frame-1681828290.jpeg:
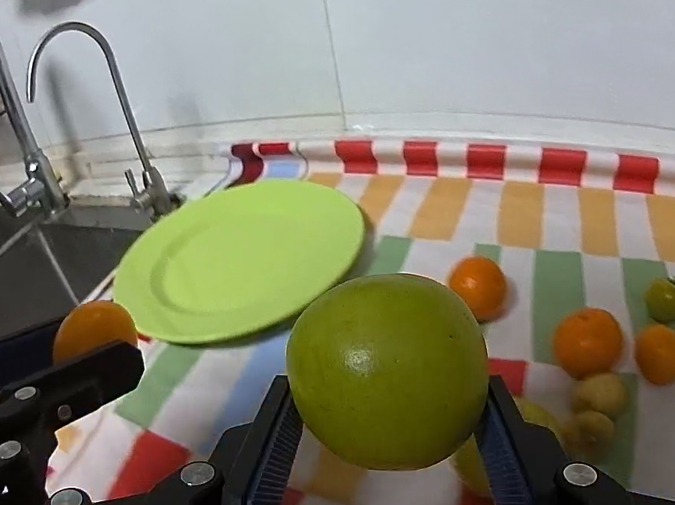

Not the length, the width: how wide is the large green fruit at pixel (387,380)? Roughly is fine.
about 5 cm
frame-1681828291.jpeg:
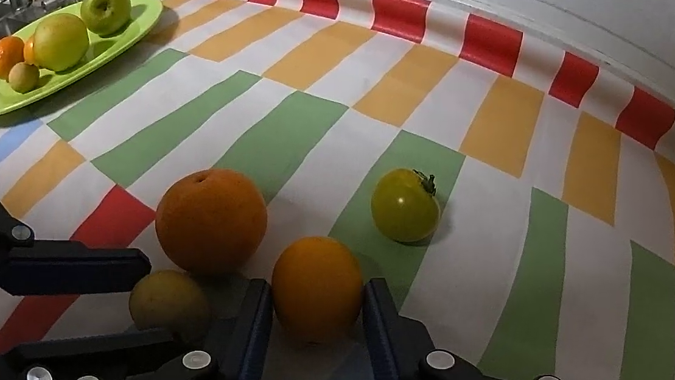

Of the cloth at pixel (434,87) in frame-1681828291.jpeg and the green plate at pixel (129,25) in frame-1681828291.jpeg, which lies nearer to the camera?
the cloth
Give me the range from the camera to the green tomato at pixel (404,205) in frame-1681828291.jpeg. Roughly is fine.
about 14 cm
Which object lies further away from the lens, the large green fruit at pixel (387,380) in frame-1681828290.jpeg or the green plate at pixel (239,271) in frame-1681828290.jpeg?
the green plate
